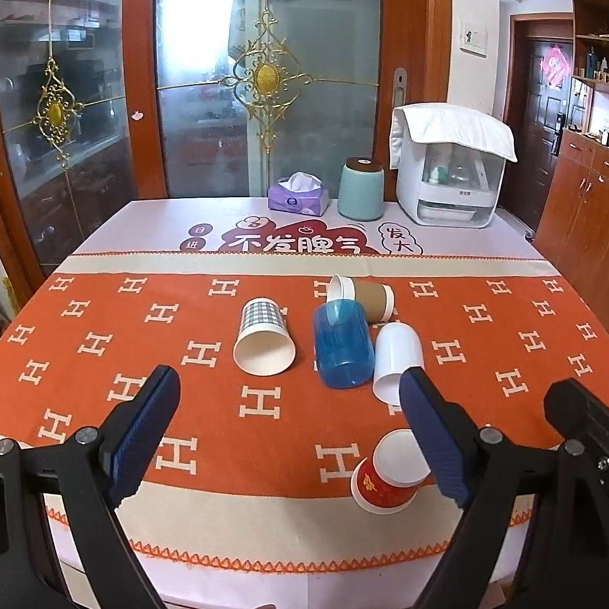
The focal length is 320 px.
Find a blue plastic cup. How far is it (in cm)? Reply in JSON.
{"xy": [341, 330], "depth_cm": 38.7}
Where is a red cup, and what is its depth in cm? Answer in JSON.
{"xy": [385, 480], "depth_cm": 22.2}
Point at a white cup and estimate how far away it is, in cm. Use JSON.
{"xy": [397, 342], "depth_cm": 36.7}
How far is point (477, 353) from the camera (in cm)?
42.0
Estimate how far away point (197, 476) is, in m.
0.281
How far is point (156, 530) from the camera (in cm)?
22.3
